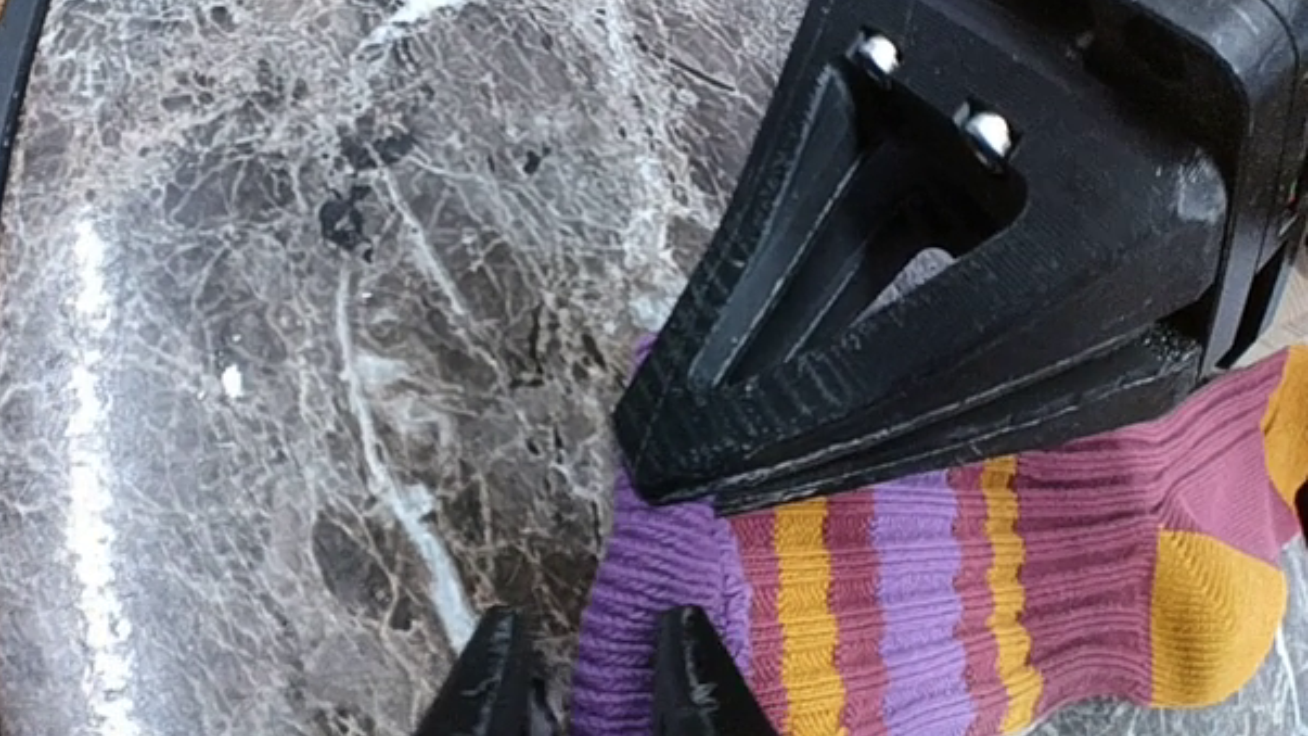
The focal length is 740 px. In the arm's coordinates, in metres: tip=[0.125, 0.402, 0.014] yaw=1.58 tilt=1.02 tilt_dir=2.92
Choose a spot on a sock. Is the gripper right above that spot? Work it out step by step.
Sock: pixel (905, 622)
Spot straight below the gripper: (596, 637)
Offset right in the picture ≈ 0.057 m
Offset up in the picture ≈ -0.002 m
Picture right, in the arm's axes = (cos(yaw), sin(yaw)) = (cos(1.58), sin(1.58)) = (-0.009, 1.000)
Picture up, in the arm's axes = (-sin(yaw), cos(yaw)) = (-1.000, -0.009)
Move = offset right · picture right + offset up · picture up = 0.057 · (-0.009, 1.000) + (-0.002) · (-1.000, -0.009) = (0.001, 0.057) m
Goal = tip + move = (0.125, 0.402) + (0.001, 0.057) = (0.126, 0.459) m
Length of the move = √(0.001² + 0.057²) = 0.057 m
Lined up (within 0.02 m)? 0.057 ≥ 0.02, so no
